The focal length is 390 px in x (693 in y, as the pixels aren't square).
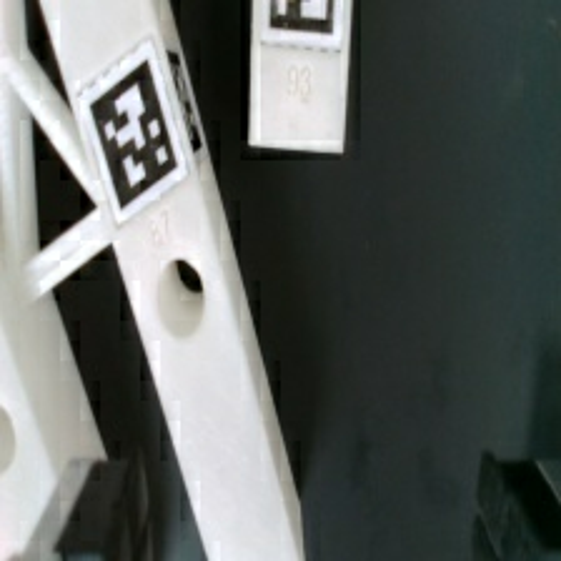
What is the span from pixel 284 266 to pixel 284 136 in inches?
1.74

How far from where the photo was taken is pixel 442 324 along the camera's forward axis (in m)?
0.167

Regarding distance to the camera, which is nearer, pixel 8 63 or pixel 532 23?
pixel 8 63

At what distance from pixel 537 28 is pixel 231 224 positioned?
12.5 centimetres

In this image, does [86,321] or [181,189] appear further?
[86,321]

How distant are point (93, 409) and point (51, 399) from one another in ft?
0.079

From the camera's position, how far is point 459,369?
0.170m

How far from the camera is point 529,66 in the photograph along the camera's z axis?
154 millimetres

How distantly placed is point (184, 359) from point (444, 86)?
4.45 inches

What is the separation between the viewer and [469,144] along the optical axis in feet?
0.515

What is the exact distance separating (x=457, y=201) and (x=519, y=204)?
2.6cm

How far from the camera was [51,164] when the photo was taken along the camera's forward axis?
0.151 m

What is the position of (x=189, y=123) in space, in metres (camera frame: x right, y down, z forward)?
(-0.031, -0.028, 0.130)

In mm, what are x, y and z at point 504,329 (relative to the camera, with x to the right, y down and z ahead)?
(93, 13, 169)

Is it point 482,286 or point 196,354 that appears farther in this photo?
point 482,286

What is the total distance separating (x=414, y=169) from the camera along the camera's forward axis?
0.157 metres

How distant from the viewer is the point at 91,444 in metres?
0.159

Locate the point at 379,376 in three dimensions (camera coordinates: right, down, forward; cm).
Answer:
(4.1, 2.4, 16.9)

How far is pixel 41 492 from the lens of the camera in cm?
13.9

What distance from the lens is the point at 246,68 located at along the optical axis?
0.149 m
